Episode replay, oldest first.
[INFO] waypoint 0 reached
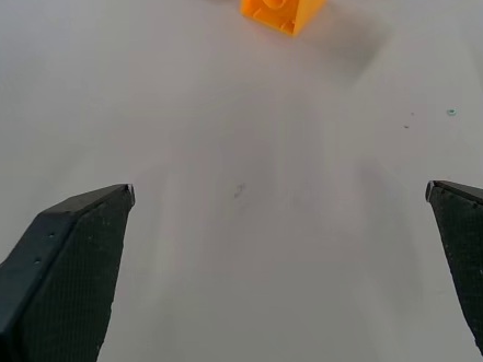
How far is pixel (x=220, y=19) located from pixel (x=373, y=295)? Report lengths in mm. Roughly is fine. 148 millimeters
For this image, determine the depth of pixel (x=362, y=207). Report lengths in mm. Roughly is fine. 157 millimeters
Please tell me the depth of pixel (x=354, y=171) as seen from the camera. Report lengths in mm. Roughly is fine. 167 millimeters
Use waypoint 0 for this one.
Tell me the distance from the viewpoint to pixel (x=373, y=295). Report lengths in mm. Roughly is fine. 136 millimeters
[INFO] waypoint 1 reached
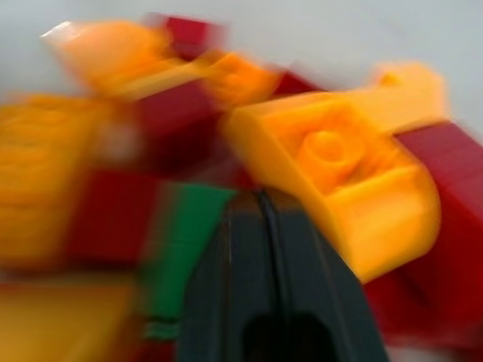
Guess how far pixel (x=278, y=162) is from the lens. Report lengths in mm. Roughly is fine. 99 millimeters
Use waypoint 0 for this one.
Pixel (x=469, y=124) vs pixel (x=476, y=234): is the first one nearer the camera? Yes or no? no
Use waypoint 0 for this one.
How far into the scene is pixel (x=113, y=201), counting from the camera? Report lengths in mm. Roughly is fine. 95 millimeters
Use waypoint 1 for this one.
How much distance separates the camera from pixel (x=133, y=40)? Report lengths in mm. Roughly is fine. 134 millimeters
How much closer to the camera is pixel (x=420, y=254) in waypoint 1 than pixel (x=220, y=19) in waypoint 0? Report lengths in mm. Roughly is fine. 108 millimeters
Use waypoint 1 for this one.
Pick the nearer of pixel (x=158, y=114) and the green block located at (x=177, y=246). the green block located at (x=177, y=246)
